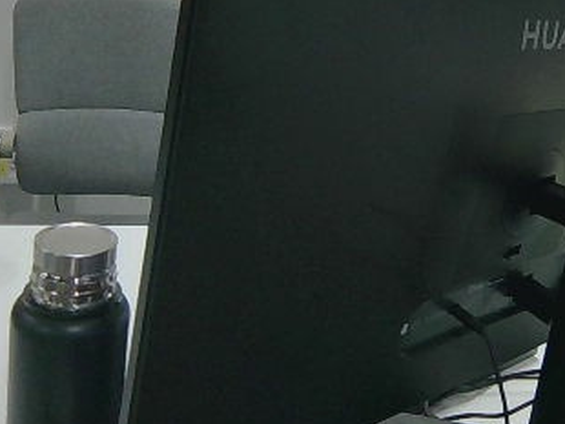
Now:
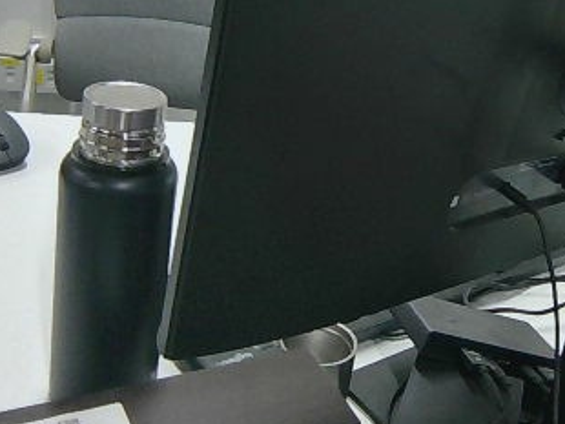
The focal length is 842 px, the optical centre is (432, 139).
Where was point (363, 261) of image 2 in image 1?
[314, 396]
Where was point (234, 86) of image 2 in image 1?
[176, 251]
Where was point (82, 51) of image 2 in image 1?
[44, 145]
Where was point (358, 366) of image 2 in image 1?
out of view
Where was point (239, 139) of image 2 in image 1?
[183, 298]
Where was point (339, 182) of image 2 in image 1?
[286, 327]
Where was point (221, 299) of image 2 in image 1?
out of view
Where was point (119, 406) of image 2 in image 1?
out of view
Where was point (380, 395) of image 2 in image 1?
out of view
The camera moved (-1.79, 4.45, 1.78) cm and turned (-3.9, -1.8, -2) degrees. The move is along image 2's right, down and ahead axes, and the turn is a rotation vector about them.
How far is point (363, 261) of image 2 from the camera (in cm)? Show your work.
Same point in image 1: (314, 396)
Lens distortion: small
Corrected for the turn = (314, 396) rotated by (3.9, 1.8, 2) degrees = (335, 330)
Parallax in y = 330 − 261 = 69 px
Pixels from centre = 330 − 139 = 191 px
Depth = (focal length × move down − pixels from centre × move ahead) / parallax = (842 × 4.45 − 191 × 1.78) / 69 = (3746.9 − 339.98) / 69 = 3406.92 / 69 = 49.4 cm
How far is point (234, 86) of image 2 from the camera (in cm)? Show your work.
Same point in image 1: (176, 251)
Lens distortion: small
Corrected for the turn = (176, 251) rotated by (3.9, 1.8, 2) degrees = (203, 184)
Parallax in y = 184 − 86 = 98 px
Pixels from centre = 184 − 139 = 45 px
Depth = (focal length × move down − pixels from centre × move ahead) / parallax = (842 × 4.45 − 45 × 1.78) / 98 = (3746.9 − 80.1) / 98 = 3666.8 / 98 = 37.4 cm
